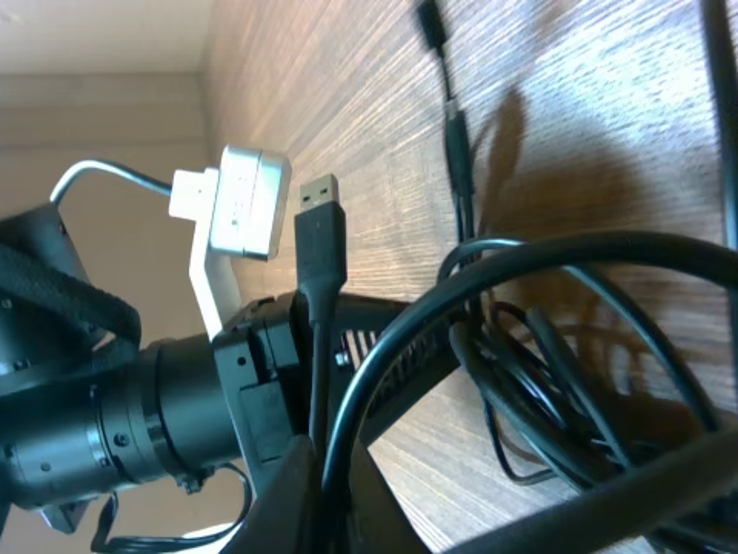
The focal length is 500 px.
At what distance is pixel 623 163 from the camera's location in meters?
0.154

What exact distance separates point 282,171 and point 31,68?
0.754 meters

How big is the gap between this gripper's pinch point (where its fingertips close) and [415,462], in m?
0.236

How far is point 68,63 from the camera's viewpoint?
71.3cm

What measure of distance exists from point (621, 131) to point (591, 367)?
3.08 inches

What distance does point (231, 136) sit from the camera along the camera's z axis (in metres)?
0.646

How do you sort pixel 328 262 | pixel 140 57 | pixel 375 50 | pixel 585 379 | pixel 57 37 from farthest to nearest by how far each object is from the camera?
pixel 140 57
pixel 57 37
pixel 375 50
pixel 585 379
pixel 328 262

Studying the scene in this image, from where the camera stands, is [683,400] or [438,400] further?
[438,400]

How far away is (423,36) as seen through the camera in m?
0.233

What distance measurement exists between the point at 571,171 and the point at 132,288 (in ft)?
2.564

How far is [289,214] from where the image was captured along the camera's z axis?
0.462m

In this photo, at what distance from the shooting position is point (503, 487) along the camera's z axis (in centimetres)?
23.5

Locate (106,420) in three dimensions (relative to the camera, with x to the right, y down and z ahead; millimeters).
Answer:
(-101, 56, 185)

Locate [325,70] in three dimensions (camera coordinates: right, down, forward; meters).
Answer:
(-0.031, -0.143, 0.341)

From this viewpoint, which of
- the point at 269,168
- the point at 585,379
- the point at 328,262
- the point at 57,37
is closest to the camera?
the point at 328,262

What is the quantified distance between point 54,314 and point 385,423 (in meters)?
0.134

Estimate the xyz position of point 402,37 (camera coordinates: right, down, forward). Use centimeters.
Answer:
(1.6, -11.9, 24.9)

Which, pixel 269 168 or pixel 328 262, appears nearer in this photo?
pixel 328 262

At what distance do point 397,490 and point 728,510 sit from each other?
249 millimetres

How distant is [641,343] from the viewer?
15.9cm

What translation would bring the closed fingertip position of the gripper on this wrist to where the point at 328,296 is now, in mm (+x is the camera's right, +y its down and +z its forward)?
(-3, -29, 38)

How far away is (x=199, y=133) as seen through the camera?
83.3 centimetres

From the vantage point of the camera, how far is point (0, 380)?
0.173m

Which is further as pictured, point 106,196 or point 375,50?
point 106,196

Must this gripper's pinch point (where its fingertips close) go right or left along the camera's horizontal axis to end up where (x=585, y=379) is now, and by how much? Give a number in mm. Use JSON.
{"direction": "right", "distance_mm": 74}

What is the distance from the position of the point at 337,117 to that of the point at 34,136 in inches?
25.89

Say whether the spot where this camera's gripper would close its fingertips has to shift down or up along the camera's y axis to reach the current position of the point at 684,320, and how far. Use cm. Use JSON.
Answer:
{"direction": "up", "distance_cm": 2.2}
